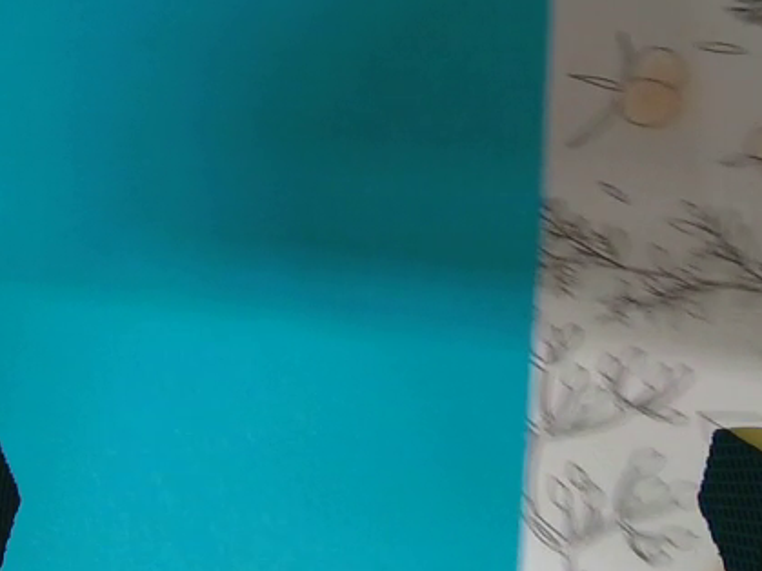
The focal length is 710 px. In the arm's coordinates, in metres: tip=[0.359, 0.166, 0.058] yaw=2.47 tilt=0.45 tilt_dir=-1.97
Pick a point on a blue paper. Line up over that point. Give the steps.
Blue paper: at (170, 224)
Going straight down, the gripper lands at: (388, 374)
Gap right in the picture ≈ -0.043 m
Gap up in the picture ≈ 0.031 m
Picture right, in the arm's axes = (cos(yaw), sin(yaw)) = (cos(2.47), sin(2.47)) = (-0.783, 0.622)
Picture up, in the arm's axes = (-sin(yaw), cos(yaw)) = (-0.622, -0.783)
Move = gap right × picture right + gap up × picture up = -0.043 × (-0.783, 0.622) + 0.031 × (-0.622, -0.783) = (0.014, -0.051) m
Goal = tip + move = (0.359, 0.166) + (0.014, -0.051) = (0.373, 0.115) m
Length of the move = √(0.014² + (-0.051)²) = 0.053 m
Already lined up (within 0.02 m)? 0.053 ≥ 0.02, so no
